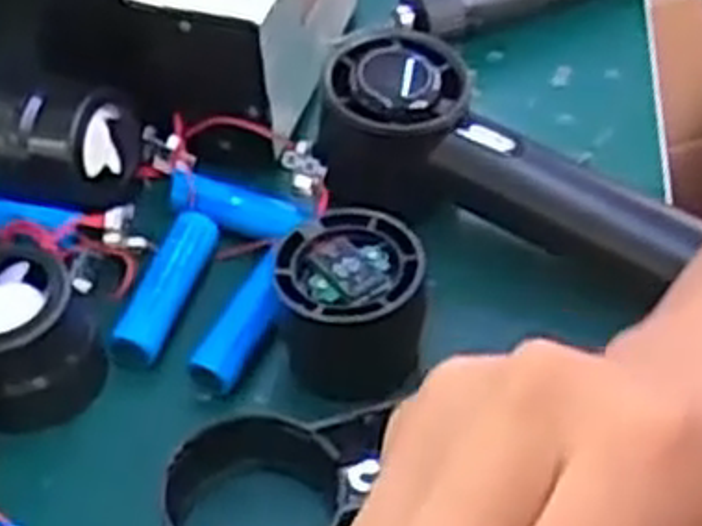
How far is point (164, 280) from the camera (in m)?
0.480
